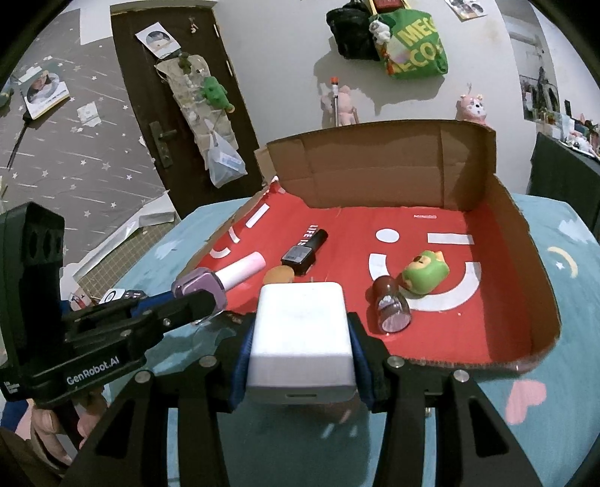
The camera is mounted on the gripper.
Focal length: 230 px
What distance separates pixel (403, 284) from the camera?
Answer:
223 mm.
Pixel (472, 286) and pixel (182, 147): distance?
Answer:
1304 mm.
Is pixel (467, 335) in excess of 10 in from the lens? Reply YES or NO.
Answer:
NO.
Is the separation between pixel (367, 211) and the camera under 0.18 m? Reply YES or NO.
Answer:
NO.
